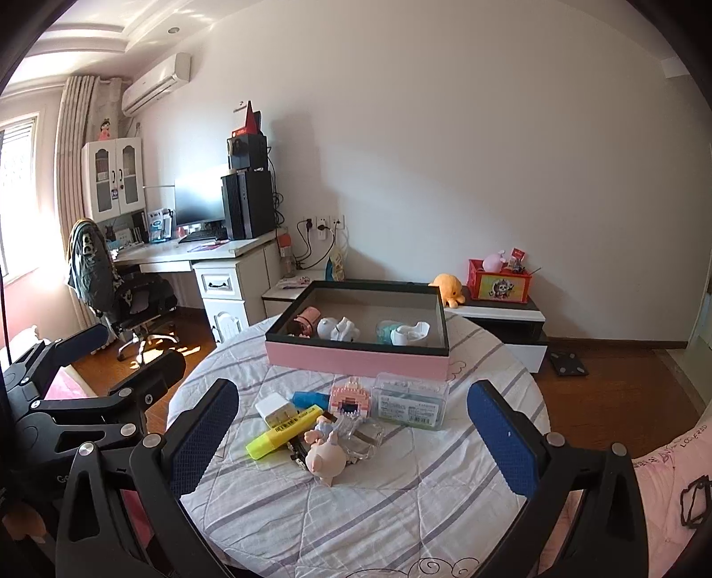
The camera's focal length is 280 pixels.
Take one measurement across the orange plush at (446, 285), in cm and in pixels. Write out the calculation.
Physical size ~ 17.4 cm
Endpoints: (439, 275), (459, 304)
Apparent size = sqrt((459 - 439)**2 + (304 - 275)**2) = 35 px
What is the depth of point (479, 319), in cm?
119.8
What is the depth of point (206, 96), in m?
1.356
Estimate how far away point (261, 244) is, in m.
1.410
